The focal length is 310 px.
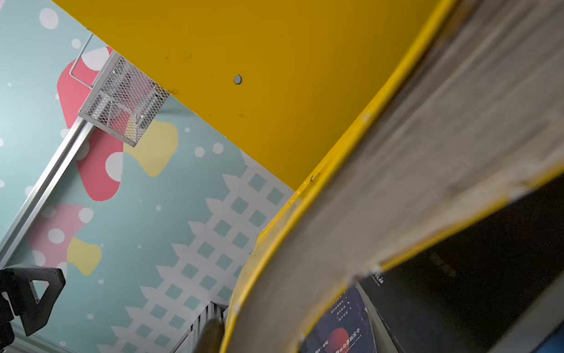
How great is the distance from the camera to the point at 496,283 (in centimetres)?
13.3

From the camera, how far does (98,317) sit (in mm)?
649

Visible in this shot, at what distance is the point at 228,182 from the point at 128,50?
44.6 centimetres

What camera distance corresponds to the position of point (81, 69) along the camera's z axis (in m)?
0.498

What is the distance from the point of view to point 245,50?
205 millimetres

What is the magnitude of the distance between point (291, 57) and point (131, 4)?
0.109 meters

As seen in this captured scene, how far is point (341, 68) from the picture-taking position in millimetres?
224

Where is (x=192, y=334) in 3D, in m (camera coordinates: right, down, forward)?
(-0.205, 0.332, 0.682)

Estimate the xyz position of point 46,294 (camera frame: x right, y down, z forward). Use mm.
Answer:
(-220, 103, 265)

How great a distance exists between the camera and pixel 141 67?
193 millimetres

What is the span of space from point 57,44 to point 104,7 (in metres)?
0.427

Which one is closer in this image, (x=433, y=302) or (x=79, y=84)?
(x=433, y=302)

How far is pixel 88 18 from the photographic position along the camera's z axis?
17.7 centimetres

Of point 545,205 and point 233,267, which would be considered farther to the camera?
point 233,267

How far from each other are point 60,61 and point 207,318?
55.8 cm

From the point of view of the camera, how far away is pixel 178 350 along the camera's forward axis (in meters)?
0.692

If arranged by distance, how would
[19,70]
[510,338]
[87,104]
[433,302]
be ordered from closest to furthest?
[510,338], [433,302], [87,104], [19,70]

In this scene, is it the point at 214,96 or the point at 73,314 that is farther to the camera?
the point at 73,314

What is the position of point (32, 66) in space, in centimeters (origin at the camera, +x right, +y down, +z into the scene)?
(-43.8, -18.1, 48.2)

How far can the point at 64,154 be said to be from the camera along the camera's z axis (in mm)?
516

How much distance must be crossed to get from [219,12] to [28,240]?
0.637 m

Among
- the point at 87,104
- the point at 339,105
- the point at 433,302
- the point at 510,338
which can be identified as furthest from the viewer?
the point at 87,104

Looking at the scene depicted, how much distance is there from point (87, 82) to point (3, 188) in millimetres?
258
